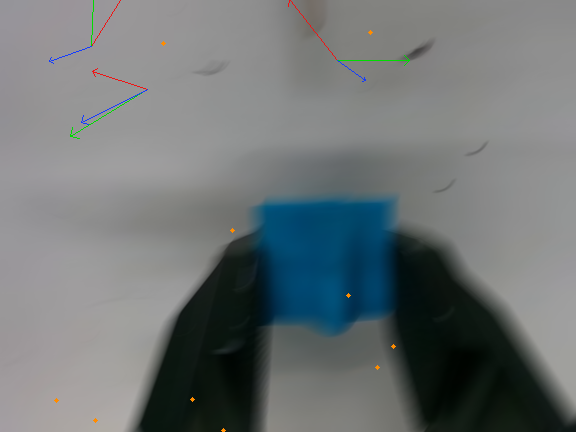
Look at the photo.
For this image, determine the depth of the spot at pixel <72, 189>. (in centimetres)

9.8 cm.

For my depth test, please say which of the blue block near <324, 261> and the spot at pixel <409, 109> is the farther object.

The spot at pixel <409, 109>.

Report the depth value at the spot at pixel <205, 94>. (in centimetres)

9.9 cm.

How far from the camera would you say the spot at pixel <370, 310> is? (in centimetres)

8.3 cm.

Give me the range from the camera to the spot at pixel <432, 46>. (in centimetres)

10.2 cm.

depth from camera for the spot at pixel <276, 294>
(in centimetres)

8.3 cm.

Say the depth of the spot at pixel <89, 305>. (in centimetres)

10.1 cm.

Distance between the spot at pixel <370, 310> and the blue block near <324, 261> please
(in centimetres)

1.7 cm.

